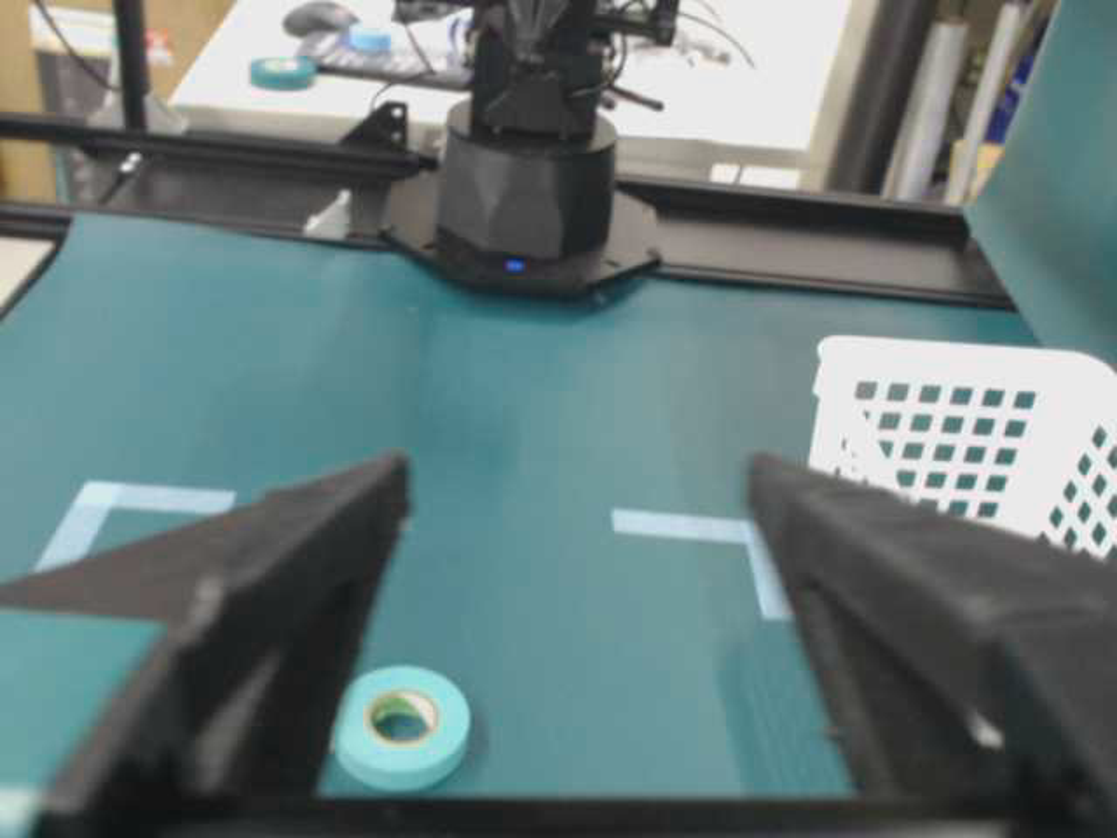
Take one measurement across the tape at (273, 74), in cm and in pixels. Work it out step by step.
Real size ≈ 7.0 cm
Edge pixels: (250, 73), (315, 73)
Size in pixels = 315 - 250 = 65 px
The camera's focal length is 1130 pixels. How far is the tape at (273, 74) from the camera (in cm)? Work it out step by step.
Distance = focal length * real size / size in pixels = 1130 * 7.0 / 65 = 121.7 cm
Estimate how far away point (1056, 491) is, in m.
0.54
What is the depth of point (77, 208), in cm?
81.6
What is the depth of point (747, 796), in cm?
45.1
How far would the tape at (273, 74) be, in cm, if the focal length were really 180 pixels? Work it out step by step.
Distance = focal length * real size / size in pixels = 180 * 7.0 / 65 = 19.4 cm
